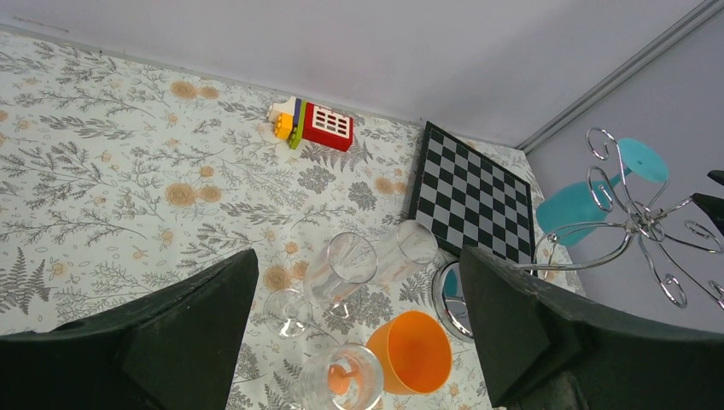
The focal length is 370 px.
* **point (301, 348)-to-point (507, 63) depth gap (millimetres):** 266
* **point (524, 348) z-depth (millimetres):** 90
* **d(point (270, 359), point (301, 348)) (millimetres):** 44
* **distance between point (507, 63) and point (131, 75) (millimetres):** 698
